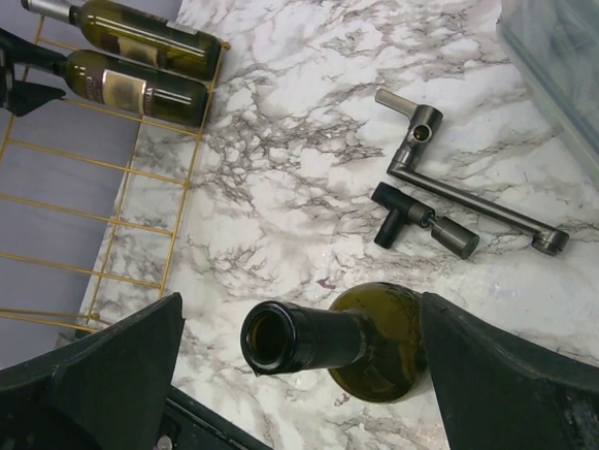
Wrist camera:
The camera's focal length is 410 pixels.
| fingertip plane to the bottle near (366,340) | 1.7cm |
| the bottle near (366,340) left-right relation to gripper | right |
